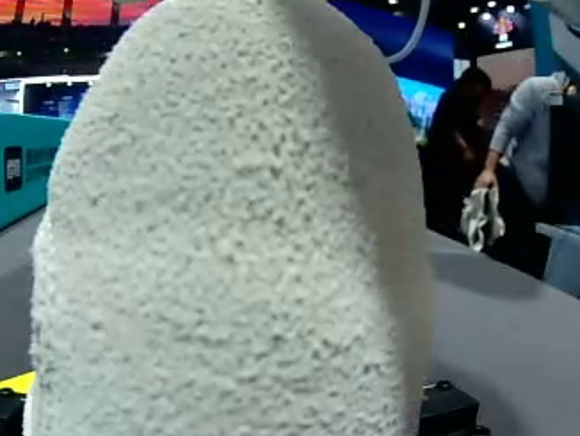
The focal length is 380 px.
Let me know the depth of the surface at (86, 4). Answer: Looks like 167.1 in.
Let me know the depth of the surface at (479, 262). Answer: Looks like 16.7 in.
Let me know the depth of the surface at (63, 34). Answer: Looks like 164.7 in.
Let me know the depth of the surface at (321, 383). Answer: Looks like 1.8 in.
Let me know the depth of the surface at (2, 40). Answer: Looks like 146.5 in.
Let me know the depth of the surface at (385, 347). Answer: Looks like 2.0 in.
